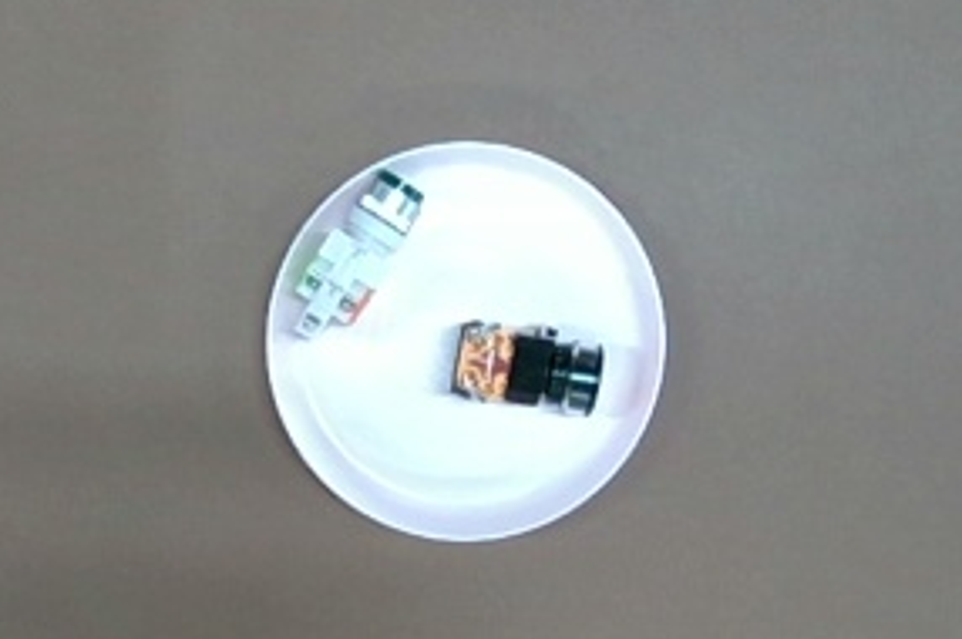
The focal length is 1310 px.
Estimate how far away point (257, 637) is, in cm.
64.5
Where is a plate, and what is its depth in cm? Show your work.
Pixel: (519, 243)
Opposite edges: (267, 341), (664, 341)
Size in the image = 664 - 267 = 397 px
Real size: about 18.5 cm
Distance = focal length * real size / size in the image = 1310 * 18.5 / 397 = 61.0 cm
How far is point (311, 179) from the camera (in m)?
0.611
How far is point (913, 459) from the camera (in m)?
0.623
